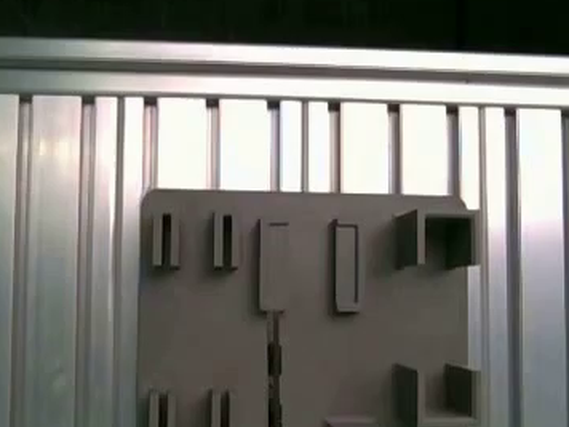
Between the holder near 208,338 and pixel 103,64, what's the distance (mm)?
189
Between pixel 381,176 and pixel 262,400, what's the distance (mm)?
163
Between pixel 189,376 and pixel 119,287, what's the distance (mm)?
71
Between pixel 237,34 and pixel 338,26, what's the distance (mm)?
197
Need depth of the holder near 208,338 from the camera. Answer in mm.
387
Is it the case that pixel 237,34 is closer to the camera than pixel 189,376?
nope
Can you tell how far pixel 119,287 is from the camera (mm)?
389
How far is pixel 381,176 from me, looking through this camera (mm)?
422
